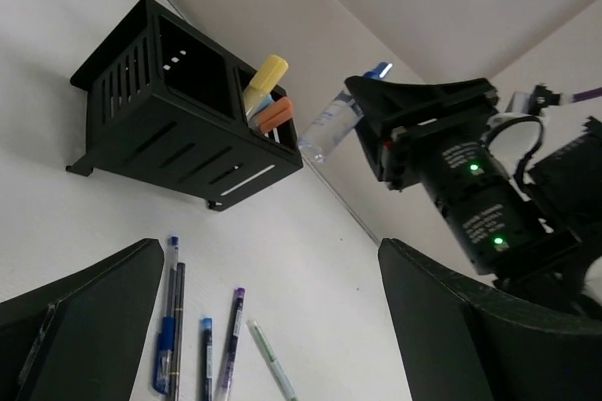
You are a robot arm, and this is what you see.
Aligning the TCP with the green-white pen at pixel column 263, row 343 requires a shift to the left.
Looking down the gripper's axis, the fingertips are behind the green-white pen at pixel column 263, row 343 by 76 mm.
The purple-capped pen at pixel column 225, row 383 is positioned to the gripper's left.
Ignoring sideways offset, the purple-capped pen at pixel column 225, row 383 is ahead of the fingertips along the gripper's pointing direction by 23 mm.
